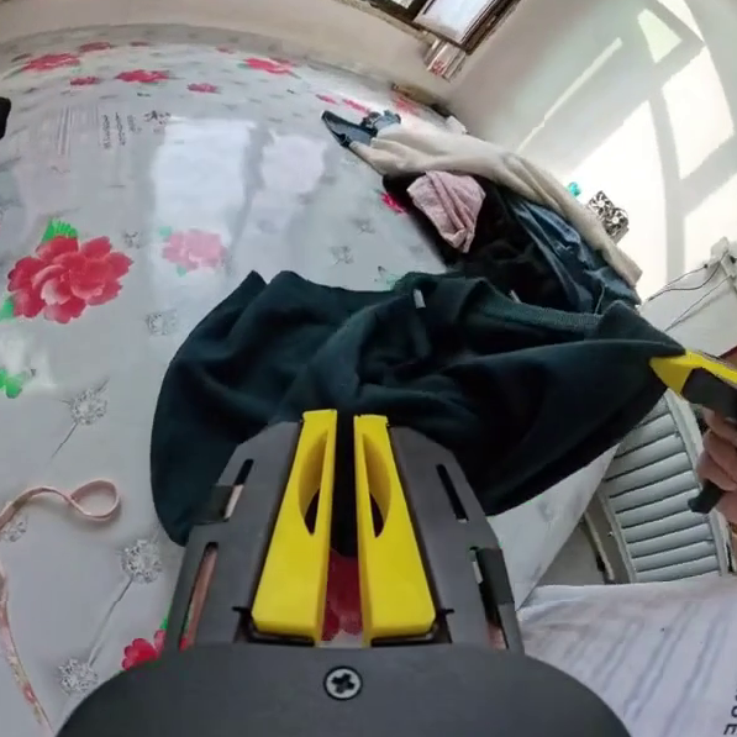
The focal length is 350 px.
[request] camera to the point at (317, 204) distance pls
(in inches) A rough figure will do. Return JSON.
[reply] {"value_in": 24}
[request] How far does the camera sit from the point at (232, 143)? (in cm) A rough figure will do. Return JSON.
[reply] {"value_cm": 61}
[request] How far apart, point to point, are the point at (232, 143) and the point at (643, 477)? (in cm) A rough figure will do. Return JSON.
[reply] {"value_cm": 237}
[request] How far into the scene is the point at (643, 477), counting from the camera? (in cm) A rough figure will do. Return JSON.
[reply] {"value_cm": 159}
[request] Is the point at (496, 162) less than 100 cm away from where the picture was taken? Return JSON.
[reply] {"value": true}
